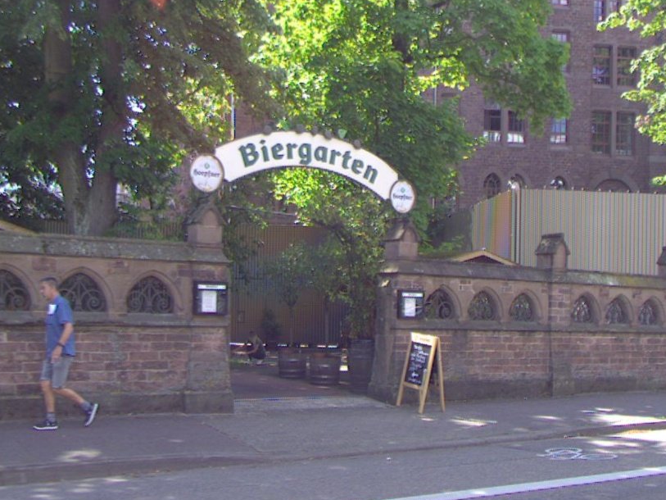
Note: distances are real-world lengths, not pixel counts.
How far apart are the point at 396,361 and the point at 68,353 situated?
550 centimetres

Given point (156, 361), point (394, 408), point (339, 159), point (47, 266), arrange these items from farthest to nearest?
point (339, 159) → point (394, 408) → point (156, 361) → point (47, 266)

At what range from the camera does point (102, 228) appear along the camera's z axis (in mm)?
13026

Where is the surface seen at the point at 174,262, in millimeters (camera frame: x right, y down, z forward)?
(-2185, 171, 11035)

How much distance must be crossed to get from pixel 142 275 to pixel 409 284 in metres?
4.44

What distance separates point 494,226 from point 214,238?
12.0 meters

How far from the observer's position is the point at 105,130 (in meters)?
12.9

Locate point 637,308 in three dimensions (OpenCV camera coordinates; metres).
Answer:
(7.28, 1.38, 19.67)

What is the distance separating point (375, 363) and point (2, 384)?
19.0 feet

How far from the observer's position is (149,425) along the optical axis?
939 centimetres

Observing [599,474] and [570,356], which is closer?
[599,474]

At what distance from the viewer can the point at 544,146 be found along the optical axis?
138ft

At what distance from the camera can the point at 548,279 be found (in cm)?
1497

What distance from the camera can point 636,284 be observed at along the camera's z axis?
16.5m

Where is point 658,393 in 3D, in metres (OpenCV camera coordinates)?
(5.99, 2.56, 15.07)

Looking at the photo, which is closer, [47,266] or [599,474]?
[599,474]

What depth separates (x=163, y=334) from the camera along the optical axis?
35.7ft

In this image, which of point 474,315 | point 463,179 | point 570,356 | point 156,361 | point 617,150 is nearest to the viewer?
point 156,361

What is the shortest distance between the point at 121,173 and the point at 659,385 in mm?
11055

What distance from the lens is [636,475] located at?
7788 millimetres

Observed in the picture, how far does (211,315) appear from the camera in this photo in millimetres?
11199

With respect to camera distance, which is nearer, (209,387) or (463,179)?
(209,387)

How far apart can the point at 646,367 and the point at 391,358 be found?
656 centimetres
